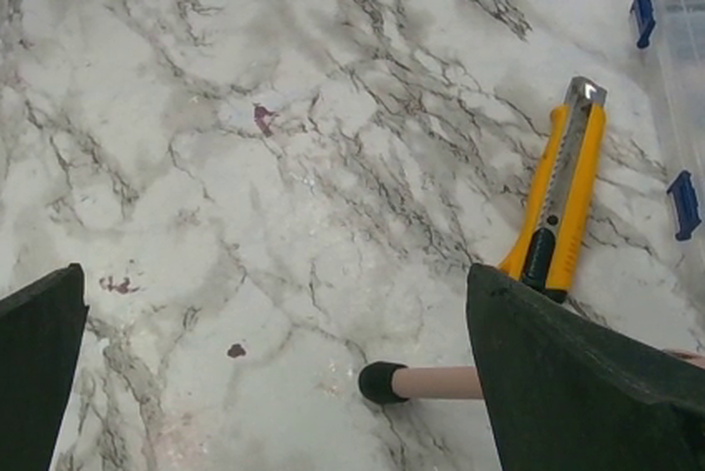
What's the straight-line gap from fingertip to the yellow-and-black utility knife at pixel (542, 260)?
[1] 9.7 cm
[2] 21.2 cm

2

